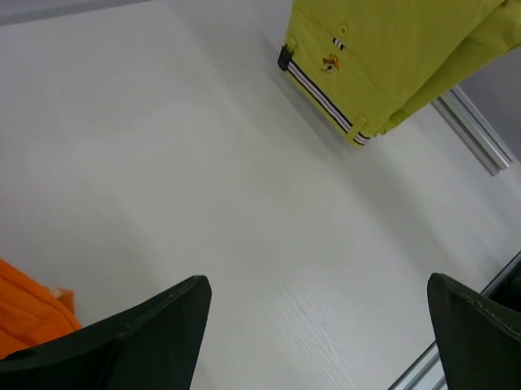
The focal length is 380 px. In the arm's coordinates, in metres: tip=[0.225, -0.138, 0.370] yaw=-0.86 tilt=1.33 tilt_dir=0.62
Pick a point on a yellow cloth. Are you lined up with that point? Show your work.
Yellow cloth: at (371, 61)
Where the gripper would land if lowered straight down: (216, 371)
Gap right in the image ≈ 0.136 m
Gap up in the image ≈ 0.368 m
Image right, in the arm's axes = (cos(yaw), sin(yaw)) = (cos(-0.86), sin(-0.86)) = (0.652, -0.758)
Image up, in the arm's axes = (-sin(yaw), cos(yaw)) = (0.758, 0.652)
Move = gap right × image right + gap up × image up = 0.136 × (0.652, -0.758) + 0.368 × (0.758, 0.652) = (0.368, 0.137) m
Target = tip + move = (0.225, -0.138) + (0.368, 0.137) = (0.593, -0.001) m
Distance to move = √(0.368² + 0.137²) = 0.393 m
Lined up (within 0.02 m)? 0.393 ≥ 0.02, so no
